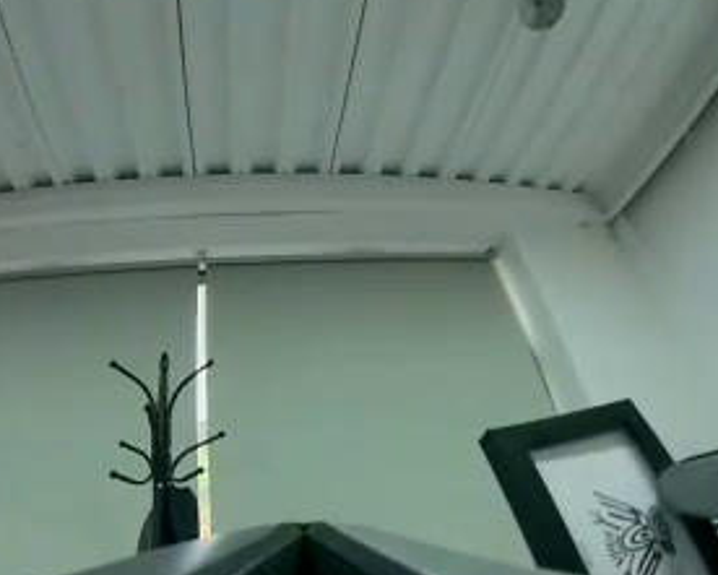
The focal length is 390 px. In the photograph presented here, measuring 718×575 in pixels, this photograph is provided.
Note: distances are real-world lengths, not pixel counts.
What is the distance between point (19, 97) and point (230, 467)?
1.852m

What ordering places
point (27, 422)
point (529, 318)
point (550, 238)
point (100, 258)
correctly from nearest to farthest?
point (27, 422) → point (100, 258) → point (529, 318) → point (550, 238)

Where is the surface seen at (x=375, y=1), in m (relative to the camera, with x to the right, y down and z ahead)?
(0.103, -1.131, 1.399)

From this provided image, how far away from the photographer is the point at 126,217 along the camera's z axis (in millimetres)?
1734

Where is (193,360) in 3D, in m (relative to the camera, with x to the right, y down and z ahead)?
(-0.730, 0.322, 1.613)

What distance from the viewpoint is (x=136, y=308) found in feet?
5.552

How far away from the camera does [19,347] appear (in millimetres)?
1413

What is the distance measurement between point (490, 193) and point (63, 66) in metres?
2.268

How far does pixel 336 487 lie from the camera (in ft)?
4.734

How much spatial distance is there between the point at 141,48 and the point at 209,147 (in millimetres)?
570

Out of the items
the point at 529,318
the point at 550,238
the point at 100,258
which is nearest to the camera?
the point at 100,258

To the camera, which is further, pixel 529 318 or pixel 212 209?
pixel 529 318

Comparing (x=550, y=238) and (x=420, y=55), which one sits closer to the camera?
(x=420, y=55)

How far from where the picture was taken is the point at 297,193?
197.3cm

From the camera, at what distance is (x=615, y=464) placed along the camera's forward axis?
198 millimetres

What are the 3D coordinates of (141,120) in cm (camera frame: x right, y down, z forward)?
(-95.4, -78.4, 154.6)

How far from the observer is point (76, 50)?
119.6 centimetres

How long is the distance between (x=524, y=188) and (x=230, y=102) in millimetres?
1815

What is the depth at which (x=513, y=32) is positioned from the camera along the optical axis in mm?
1612

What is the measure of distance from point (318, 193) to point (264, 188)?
282 mm

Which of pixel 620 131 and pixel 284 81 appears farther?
pixel 620 131

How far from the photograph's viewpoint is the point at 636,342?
6.696 feet

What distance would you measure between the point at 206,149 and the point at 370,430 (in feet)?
5.011
